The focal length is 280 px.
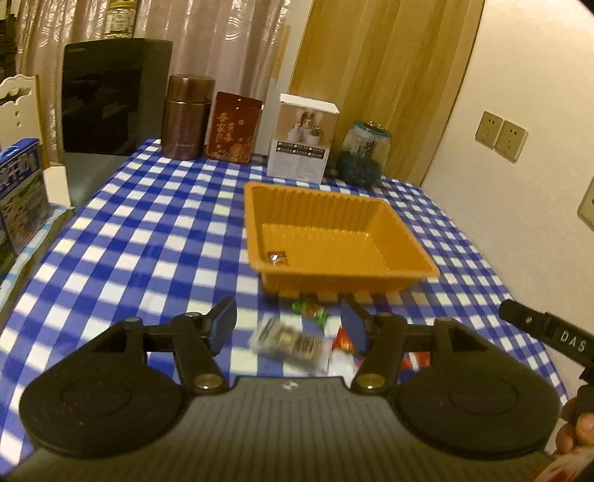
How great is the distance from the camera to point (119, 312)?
0.849 feet

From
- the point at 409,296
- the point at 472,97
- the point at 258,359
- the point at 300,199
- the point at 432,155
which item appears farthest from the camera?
the point at 432,155

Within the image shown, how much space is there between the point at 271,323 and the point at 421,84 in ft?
2.517

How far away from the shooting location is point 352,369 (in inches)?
10.98

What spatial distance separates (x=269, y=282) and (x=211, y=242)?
122 mm

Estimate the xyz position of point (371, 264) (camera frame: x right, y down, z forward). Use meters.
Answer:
(0.138, 0.051, 0.454)

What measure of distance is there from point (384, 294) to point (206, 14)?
156.0cm

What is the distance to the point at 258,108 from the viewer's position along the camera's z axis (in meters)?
0.572

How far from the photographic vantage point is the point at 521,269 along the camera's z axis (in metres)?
0.458

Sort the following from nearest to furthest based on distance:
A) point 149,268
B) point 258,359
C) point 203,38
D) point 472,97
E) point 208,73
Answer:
point 258,359, point 149,268, point 472,97, point 203,38, point 208,73

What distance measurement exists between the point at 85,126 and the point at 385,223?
3.019ft

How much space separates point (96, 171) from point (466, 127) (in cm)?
118.9

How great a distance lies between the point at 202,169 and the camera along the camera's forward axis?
59.1cm

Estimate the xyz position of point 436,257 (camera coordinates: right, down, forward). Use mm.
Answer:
(309, 50, 524)

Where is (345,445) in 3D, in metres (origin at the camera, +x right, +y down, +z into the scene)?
(0.010, 0.040, 0.040)

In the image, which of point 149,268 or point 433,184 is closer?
point 149,268

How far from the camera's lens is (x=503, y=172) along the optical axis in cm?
53.1

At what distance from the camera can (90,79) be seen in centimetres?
58.1

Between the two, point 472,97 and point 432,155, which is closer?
point 472,97

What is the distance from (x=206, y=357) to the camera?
0.071 m

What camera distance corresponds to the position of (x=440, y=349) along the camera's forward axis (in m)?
0.070

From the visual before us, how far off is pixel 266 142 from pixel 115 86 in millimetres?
505

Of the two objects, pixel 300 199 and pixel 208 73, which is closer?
pixel 300 199
